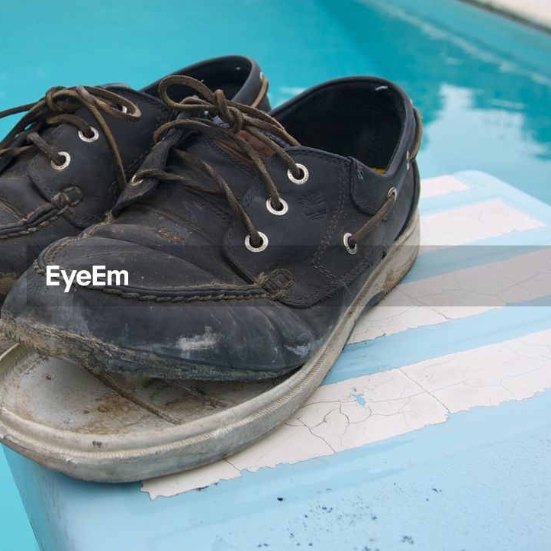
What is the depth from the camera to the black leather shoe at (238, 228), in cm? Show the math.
Edges: (380, 78), (109, 372)
Actual size across the line of sight: about 17.4 cm
Apparent size = sqrt((380 - 109)^2 + (372 - 78)^2) = 400 px
Focal length: about 1120 px
Depth = focal length * actual size / apparent size = 1120 * 17.4 / 400 = 48.7 cm
